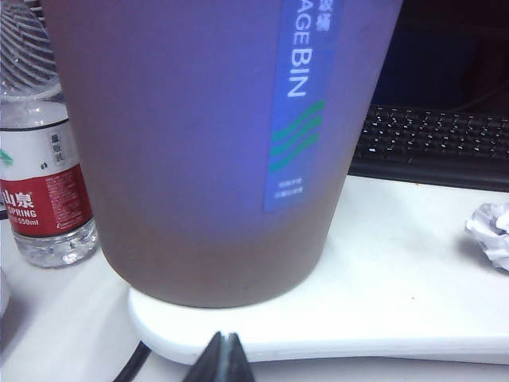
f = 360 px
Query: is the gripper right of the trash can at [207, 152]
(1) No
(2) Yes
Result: (2)
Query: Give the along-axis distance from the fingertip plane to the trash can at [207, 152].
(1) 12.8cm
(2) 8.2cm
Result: (2)
